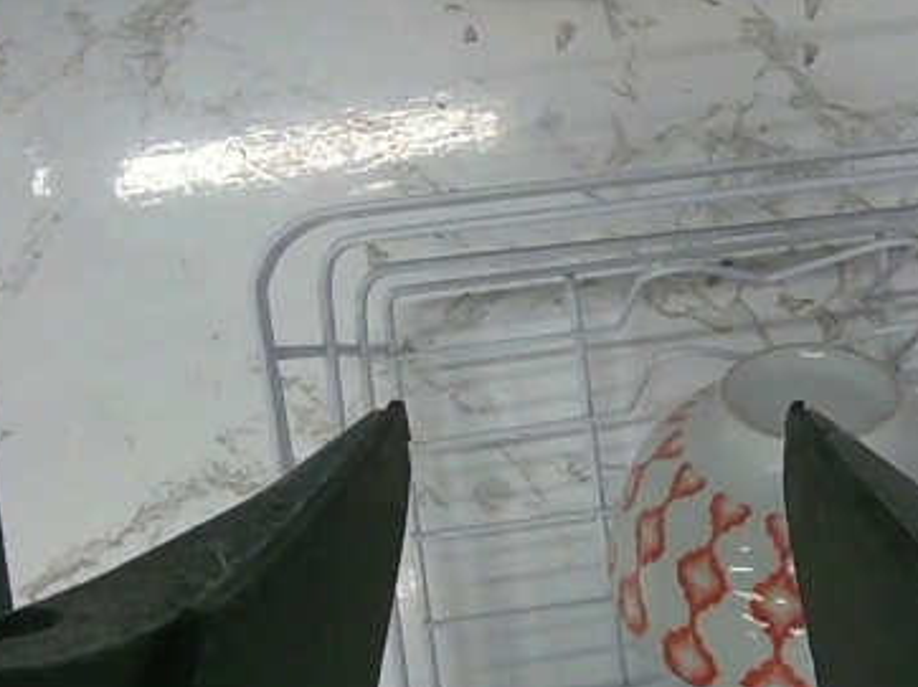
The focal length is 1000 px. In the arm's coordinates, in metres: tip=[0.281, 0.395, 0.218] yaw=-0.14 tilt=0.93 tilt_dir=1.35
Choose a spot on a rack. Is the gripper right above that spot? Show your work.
Rack: at (536, 318)
Spot straight below the gripper: (539, 393)
Offset right in the picture ≈ -0.001 m
Offset up in the picture ≈ 0.026 m
Picture right, in the arm's axes = (cos(yaw), sin(yaw)) = (cos(-0.14), sin(-0.14)) = (0.990, -0.140)
Picture up, in the arm's axes = (-sin(yaw), cos(yaw)) = (0.140, 0.990)
Move = offset right × picture right + offset up × picture up = -0.001 × (0.990, -0.140) + 0.026 × (0.140, 0.990) = (0.003, 0.026) m
Target = tip + move = (0.281, 0.395) + (0.003, 0.026) = (0.284, 0.421) m
Length of the move = √(0.003² + 0.026²) = 0.026 m
Lined up (within 0.02 m)? 0.026 ≥ 0.02, so no
